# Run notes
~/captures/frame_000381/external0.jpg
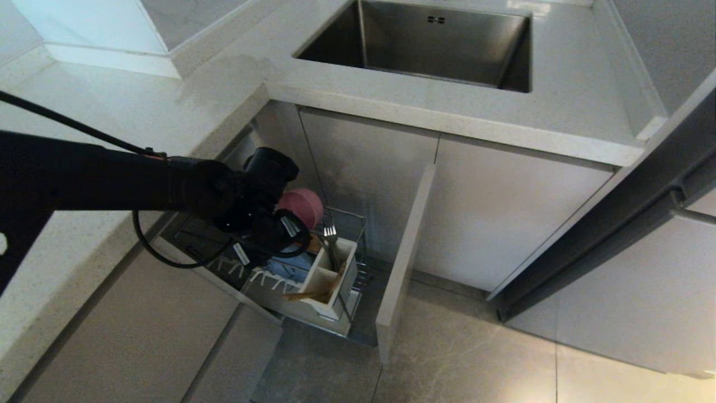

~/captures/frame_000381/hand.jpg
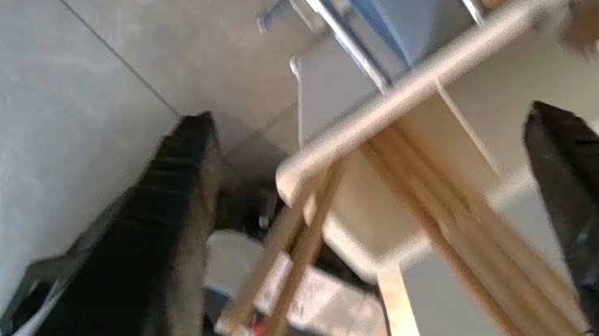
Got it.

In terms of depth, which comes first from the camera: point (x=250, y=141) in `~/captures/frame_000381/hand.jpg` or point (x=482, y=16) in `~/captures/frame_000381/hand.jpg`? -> point (x=482, y=16) in `~/captures/frame_000381/hand.jpg`
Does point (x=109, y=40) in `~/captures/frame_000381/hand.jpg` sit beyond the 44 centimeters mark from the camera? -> Yes.
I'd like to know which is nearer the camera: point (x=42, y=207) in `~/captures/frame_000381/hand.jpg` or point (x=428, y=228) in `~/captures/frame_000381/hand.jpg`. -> point (x=428, y=228) in `~/captures/frame_000381/hand.jpg`
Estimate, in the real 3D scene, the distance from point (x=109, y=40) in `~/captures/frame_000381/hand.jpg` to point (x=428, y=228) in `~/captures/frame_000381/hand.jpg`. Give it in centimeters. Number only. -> 63
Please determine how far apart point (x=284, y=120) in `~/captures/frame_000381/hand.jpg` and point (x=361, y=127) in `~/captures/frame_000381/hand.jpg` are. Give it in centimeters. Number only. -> 59
